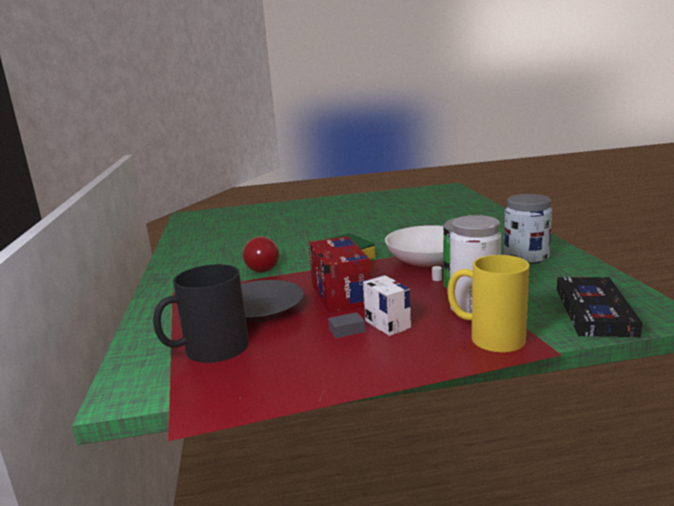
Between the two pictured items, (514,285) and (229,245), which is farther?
(229,245)

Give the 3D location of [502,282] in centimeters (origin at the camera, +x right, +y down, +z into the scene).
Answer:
(20.4, 3.7, 68.9)

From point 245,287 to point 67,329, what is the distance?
28.1cm

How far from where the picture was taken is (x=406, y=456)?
5.210 feet

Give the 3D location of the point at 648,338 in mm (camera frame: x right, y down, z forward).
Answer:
(407, 112, 730)

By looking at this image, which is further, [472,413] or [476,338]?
[472,413]

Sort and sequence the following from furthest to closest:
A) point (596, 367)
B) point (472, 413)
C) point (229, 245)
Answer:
point (596, 367) → point (472, 413) → point (229, 245)

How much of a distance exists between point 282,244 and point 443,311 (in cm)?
46.8

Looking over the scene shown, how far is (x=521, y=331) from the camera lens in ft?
2.361

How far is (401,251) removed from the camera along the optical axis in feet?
3.242

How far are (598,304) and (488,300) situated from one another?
0.189m

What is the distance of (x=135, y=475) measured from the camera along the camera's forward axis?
45.16 inches

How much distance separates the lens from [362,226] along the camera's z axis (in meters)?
1.294

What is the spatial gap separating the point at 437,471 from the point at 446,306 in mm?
847

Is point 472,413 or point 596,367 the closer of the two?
point 472,413

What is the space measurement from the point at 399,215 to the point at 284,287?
20.10 inches

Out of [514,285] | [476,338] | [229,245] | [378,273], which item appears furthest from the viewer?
[229,245]

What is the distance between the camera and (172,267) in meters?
1.116

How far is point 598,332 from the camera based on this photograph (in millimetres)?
738

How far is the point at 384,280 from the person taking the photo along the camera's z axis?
0.809 metres

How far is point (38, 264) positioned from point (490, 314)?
62.4cm

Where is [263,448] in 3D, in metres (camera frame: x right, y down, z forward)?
(-0.220, 0.582, 1.666)

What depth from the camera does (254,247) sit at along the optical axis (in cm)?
101.9
